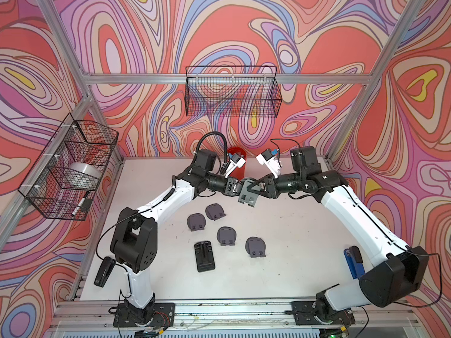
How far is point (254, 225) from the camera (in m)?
0.965
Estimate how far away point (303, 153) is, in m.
0.592
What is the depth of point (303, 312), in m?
0.748
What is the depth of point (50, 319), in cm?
73.9
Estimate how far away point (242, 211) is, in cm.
101.0
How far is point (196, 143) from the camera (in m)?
1.192
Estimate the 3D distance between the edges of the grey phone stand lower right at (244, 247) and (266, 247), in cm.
8.9
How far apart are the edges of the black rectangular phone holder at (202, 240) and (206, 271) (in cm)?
11.4
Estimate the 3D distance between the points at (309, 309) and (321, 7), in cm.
103.7
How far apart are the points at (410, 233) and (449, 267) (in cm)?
13.7
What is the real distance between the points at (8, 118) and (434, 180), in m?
1.236
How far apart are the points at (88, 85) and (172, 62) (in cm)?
36.3
